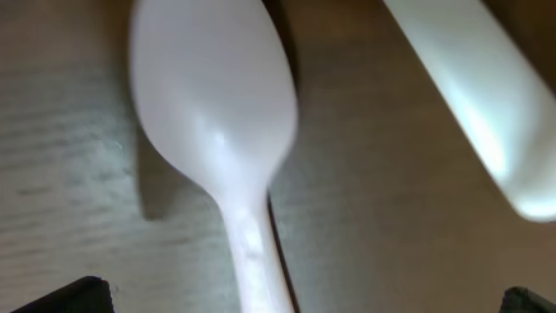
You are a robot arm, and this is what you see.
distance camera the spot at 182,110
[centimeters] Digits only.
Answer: 8.8
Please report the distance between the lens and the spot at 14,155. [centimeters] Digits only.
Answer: 10.4
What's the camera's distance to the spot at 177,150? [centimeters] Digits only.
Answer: 9.4
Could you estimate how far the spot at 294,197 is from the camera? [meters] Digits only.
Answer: 0.111
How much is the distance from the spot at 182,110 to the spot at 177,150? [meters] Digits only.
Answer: 0.011
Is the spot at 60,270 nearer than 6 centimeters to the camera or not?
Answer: nope
